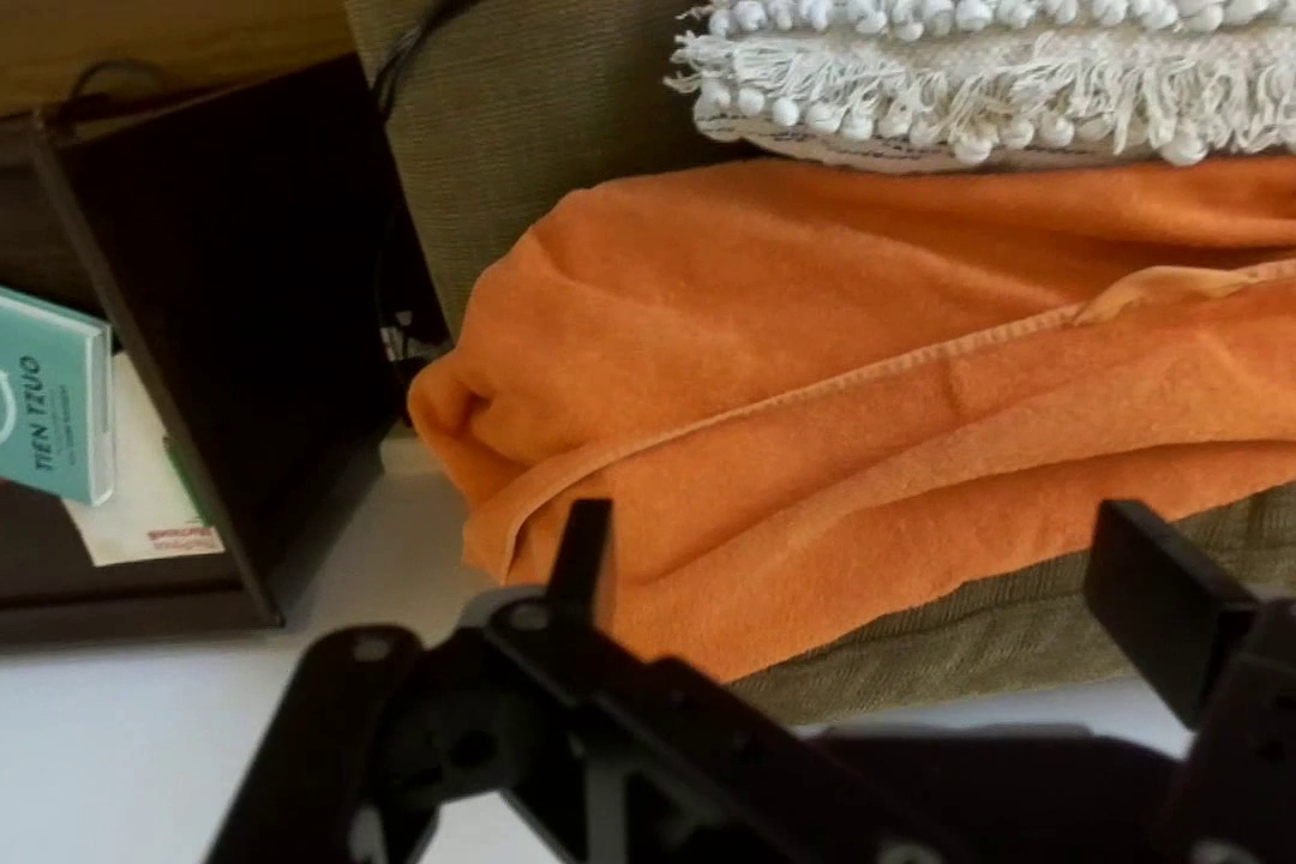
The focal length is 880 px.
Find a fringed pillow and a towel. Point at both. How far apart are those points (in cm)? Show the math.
Fringed pillow: pixel (1057, 85), depth: about 39.9 cm
Towel: pixel (791, 298), depth: about 46.0 cm
Difference across the image: about 14.2 cm
Depth difference = 46.0 - 39.9 = 6.1 cm
Distance = sqrt(difference across the image^2 + depth difference^2) = sqrt(14.2^2 + 6.1^2) = 15.5 cm
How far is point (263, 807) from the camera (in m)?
0.084
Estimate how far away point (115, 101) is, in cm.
122.0
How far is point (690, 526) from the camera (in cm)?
45.0
